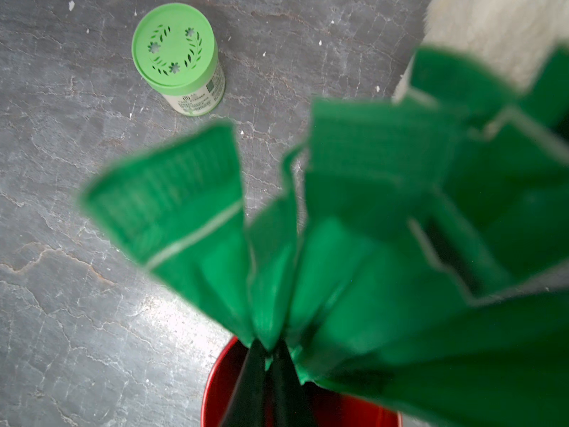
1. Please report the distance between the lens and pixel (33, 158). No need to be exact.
approx. 229 mm
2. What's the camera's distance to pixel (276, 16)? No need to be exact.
approx. 244 mm
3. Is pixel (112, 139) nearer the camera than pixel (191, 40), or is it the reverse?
pixel (191, 40)
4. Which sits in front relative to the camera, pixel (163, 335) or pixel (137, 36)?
pixel (137, 36)
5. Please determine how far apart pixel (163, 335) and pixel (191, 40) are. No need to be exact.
approx. 243 mm
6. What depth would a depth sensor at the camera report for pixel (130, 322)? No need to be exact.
approx. 220 mm
